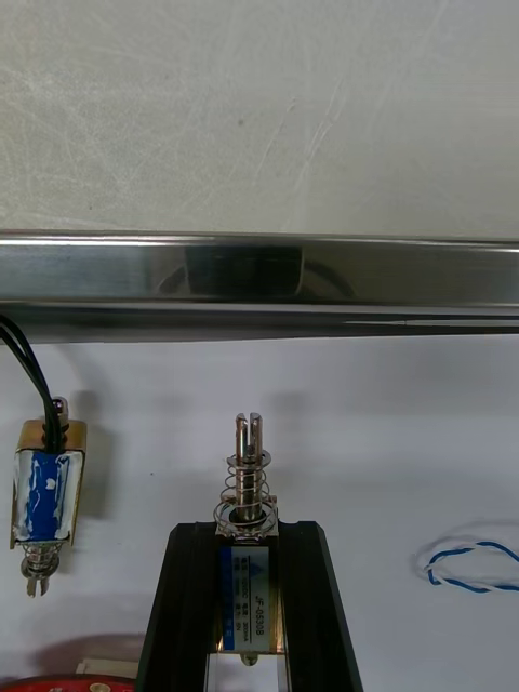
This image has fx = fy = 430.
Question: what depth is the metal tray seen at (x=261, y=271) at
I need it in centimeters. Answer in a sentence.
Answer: The camera is separated from the metal tray seen at (x=261, y=271) by 7.5 cm.

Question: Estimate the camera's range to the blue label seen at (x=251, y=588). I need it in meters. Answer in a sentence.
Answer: Relative to the camera, the blue label seen at (x=251, y=588) sits at a depth of 0.091 m.

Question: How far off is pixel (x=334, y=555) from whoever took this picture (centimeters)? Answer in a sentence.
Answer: Pixel (x=334, y=555) lies at roughly 12.8 cm from the camera.

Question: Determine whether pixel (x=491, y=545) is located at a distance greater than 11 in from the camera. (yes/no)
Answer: no

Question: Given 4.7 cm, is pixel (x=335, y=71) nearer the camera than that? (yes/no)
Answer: no

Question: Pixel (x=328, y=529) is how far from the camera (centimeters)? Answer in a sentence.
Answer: The distance between the lens and pixel (x=328, y=529) is 12.6 cm.

